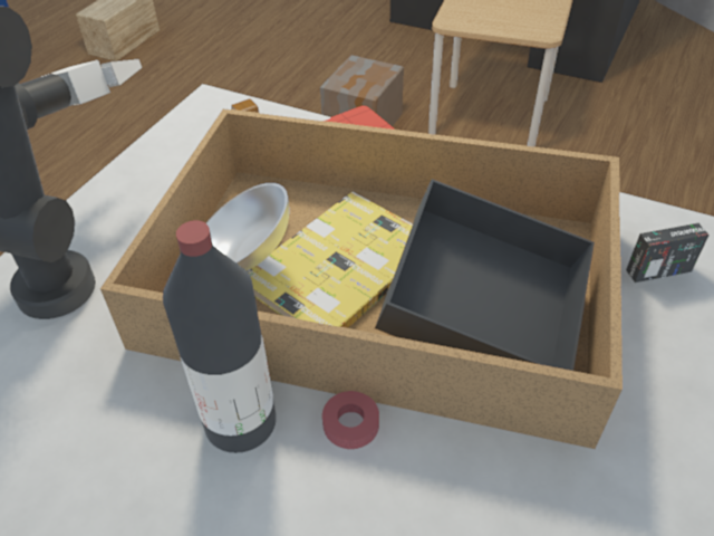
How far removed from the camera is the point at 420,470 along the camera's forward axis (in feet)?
2.58

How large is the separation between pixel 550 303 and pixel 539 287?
0.03 m

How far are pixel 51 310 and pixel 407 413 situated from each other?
0.50 m

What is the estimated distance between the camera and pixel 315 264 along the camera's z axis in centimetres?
98.6

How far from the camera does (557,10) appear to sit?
2.46 metres

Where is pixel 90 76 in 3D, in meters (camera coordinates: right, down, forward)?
(-0.374, -0.269, 0.956)

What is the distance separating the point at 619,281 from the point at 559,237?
0.12 metres

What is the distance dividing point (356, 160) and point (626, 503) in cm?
61.1

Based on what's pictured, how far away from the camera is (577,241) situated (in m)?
0.91

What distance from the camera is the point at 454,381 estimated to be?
30.60 inches

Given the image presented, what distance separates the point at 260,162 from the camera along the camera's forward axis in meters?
1.14

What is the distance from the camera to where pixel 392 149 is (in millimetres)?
1055

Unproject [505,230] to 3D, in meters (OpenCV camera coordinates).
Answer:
(0.200, -0.050, 0.938)

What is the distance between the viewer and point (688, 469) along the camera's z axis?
784 mm

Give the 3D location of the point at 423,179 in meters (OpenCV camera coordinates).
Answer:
(0.103, -0.138, 1.082)

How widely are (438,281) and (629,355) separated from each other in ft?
0.85

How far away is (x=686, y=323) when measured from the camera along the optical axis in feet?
3.05

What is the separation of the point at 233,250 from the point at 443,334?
1.091 ft
